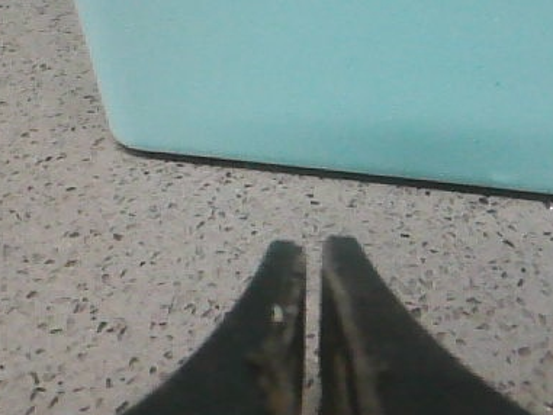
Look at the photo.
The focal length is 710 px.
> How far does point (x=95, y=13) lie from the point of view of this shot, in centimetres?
Around 18.2 cm
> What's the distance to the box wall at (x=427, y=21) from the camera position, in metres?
Around 0.166 m
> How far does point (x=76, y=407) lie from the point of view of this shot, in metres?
Around 0.158 m
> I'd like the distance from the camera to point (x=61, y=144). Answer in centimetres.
Around 22.6 cm
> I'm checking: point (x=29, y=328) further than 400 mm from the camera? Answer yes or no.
No
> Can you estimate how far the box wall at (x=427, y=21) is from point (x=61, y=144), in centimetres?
Around 12.2 cm
